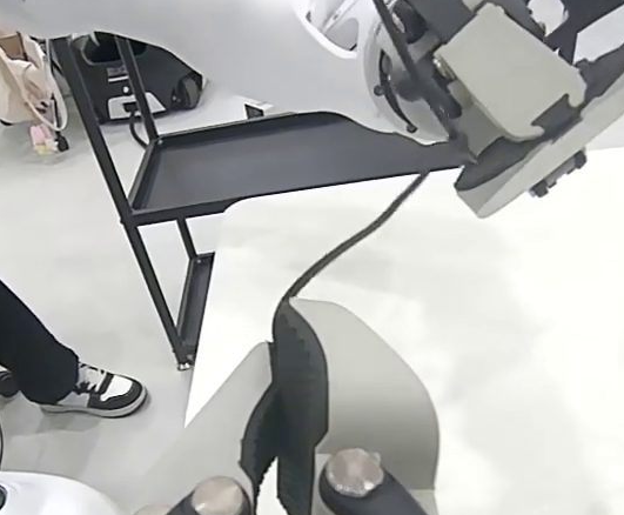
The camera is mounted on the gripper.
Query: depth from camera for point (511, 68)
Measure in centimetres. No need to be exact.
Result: 16 cm
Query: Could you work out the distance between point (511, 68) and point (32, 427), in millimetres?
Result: 969 mm
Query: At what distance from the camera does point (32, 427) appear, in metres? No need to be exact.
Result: 0.91 m
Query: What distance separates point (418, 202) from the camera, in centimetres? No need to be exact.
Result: 51 cm
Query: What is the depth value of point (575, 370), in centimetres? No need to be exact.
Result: 36 cm
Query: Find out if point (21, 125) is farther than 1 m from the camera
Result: yes
